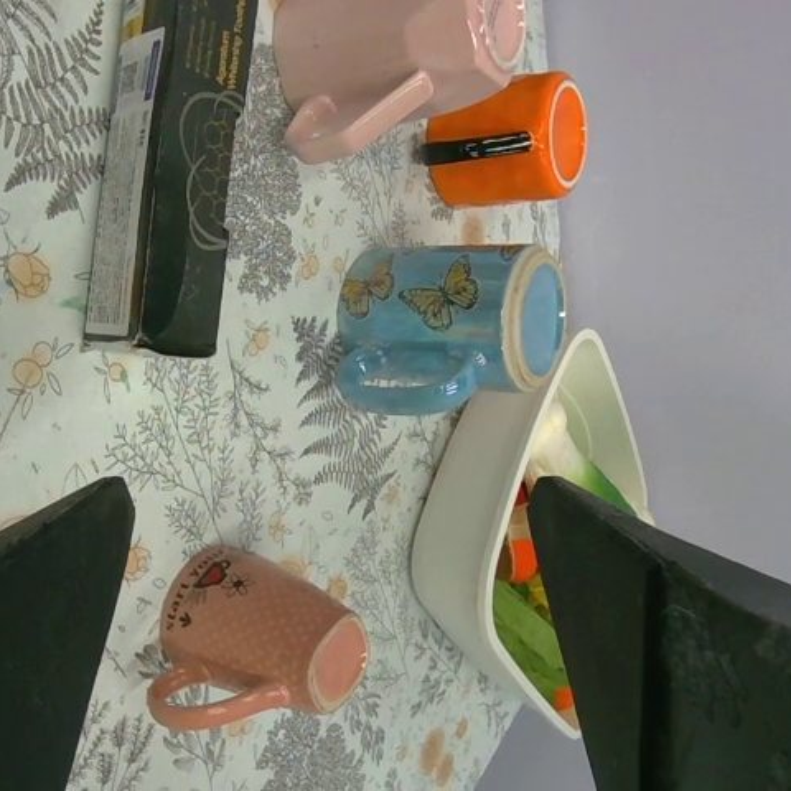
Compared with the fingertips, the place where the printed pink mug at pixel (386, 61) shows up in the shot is higher.
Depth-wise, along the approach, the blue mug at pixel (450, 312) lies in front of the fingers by 20.8 centimeters.
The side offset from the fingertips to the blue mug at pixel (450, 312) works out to 6.5 centimeters to the right.
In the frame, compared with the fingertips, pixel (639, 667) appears lower.
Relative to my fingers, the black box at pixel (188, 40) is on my left.
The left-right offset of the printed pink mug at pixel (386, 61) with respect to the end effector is 2.6 centimeters to the right.
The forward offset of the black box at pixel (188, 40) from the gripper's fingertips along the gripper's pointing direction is 20.0 centimeters.
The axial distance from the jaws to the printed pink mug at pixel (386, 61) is 26.1 centimeters.
